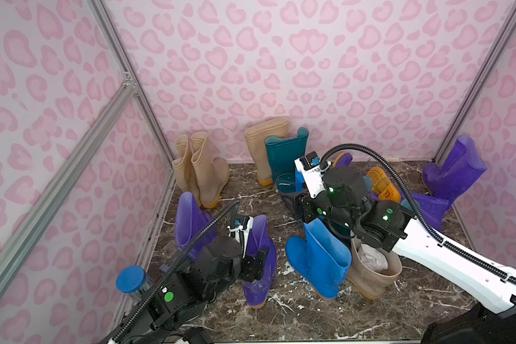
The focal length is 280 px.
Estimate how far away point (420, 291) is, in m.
0.872
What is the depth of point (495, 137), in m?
0.935
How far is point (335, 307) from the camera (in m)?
0.842
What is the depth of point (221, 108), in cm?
107.0
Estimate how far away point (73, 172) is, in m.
0.676
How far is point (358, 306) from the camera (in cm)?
84.5
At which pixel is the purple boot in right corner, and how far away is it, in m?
(445, 180), 1.003 m
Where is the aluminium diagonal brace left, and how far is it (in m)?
(83, 149), 0.723 m
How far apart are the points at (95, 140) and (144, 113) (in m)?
0.316
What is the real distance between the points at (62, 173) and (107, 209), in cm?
21.8
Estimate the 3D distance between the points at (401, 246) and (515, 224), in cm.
64.3
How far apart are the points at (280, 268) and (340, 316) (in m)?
0.237
